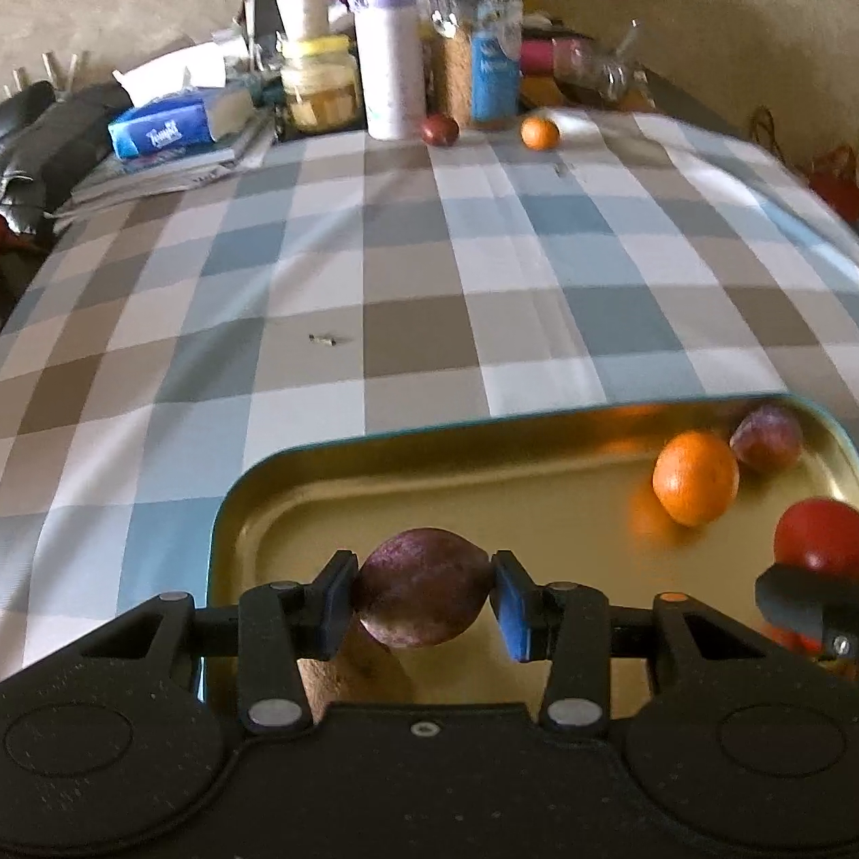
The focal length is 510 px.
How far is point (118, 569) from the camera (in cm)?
21.4
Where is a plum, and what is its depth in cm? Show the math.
Location: (424, 585)
Edges: (389, 646), (451, 532)
Apparent size = sqrt((451 - 389)**2 + (646 - 532)**2) = 130 px
True size ~ 3.5 cm
Distance from the camera = focal length * true size / apparent size = 510 * 3.5 / 130 = 13.7 cm
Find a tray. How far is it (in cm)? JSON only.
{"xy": [557, 490], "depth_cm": 22.5}
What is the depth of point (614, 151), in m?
0.440
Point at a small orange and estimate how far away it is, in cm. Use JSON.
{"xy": [697, 475], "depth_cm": 19.3}
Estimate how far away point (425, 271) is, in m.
0.325
